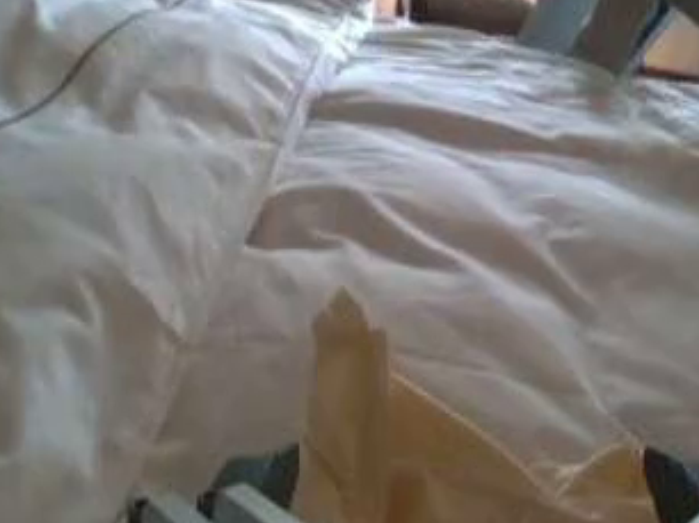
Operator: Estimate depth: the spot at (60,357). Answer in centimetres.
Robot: From the lens, the spot at (60,357) is about 37.7 centimetres away.
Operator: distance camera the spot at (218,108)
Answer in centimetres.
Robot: The distance from the camera to the spot at (218,108) is 68.4 centimetres.
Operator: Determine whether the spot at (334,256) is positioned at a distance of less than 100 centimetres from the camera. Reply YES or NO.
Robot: YES
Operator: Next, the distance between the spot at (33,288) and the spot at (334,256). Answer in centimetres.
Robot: The straight-line distance between the spot at (33,288) and the spot at (334,256) is 21.6 centimetres.
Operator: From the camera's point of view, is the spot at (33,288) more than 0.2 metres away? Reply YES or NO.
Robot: YES
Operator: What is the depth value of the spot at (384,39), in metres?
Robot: The spot at (384,39) sits 1.173 metres from the camera.
